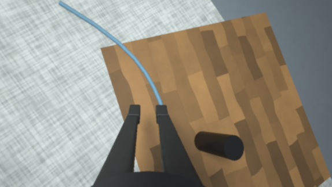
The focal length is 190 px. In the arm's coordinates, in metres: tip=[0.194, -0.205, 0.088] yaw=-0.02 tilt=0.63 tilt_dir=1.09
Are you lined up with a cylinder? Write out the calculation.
Cylinder: at (219, 144)
Spot straight below the gripper: (132, 111)
Offset right in the picture ≈ 0.088 m
Offset up in the picture ≈ -0.037 m
Picture right, in the arm's axes = (cos(yaw), sin(yaw)) = (cos(-0.02), sin(-0.02)) = (1.000, -0.020)
Picture up, in the arm's axes = (-sin(yaw), cos(yaw)) = (0.020, 1.000)
Move = offset right × picture right + offset up × picture up = 0.088 × (1.000, -0.020) + (-0.037) × (0.020, 1.000) = (0.087, -0.039) m
Target = tip + move = (0.194, -0.205) + (0.087, -0.039) = (0.281, -0.244) m
Distance to move = √(0.087² + (-0.039)²) = 0.095 m
Lined up (within 0.02 m)? 0.095 ≥ 0.02, so no
